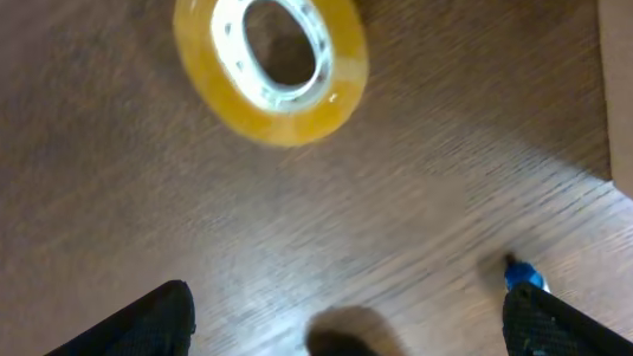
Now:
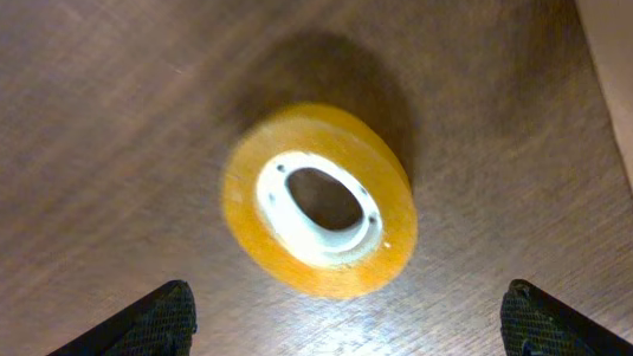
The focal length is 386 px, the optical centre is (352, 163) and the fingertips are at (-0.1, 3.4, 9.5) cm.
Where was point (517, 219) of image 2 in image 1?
[491, 51]
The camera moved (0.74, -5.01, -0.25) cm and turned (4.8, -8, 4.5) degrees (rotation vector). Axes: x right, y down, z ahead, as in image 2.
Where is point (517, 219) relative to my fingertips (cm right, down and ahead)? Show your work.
In image 1: (491, 51)
Lens distortion: small
Without the rotation = (491, 51) rotated by (-4.8, 8, -4.5) degrees = (543, 67)
Shift in y = 67 - 219 = -152 px
Pixels from centre = 67 - 163 = -96 px
Depth = (focal length * move down - pixels from centre * move ahead) / shift = (386 * (-5.01) - (-96) * (-0.25)) / (-152) = (-1933.86 - 24) / (-152) = -1957.86 / (-152) = 12.9 cm
Right of the camera = (x - centre x) * depth / focal length = (517 - 352) * 12.9 / 386 = 5.5 cm
Down from the camera = (y - centre y) * depth / focal length = (219 - 163) * 12.9 / 386 = 1.9 cm
From the fingertips = (right, down, depth) - fingertips = (5.5, 1.9, 12.9) - (-0.1, 3.4, 9.5) = (5.6, -1.5, 3.4) cm
If I closed now, would that point be between the fingertips? no
